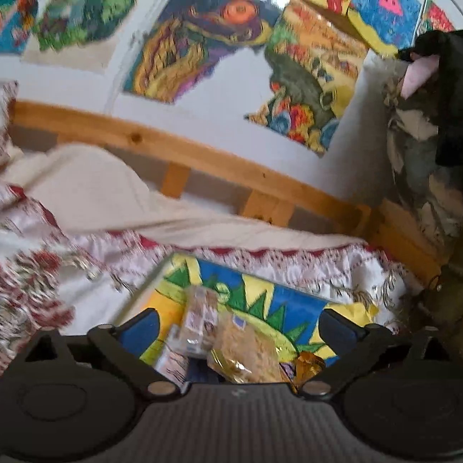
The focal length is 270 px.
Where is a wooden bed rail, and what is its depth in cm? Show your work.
Position in the image: (273, 198)
Opposite edges: (180, 195), (197, 142)
Apparent span = sqrt((197 - 180)^2 + (195 - 142)^2) = 56 px
Actual span: about 11.7 cm
Depth = focal length * actual span / apparent span = 270 * 11.7 / 56 = 56.4 cm
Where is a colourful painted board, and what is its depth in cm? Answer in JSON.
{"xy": [315, 61], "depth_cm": 51.1}
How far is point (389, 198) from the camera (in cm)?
69.8
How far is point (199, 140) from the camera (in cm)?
55.6
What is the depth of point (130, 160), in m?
0.481
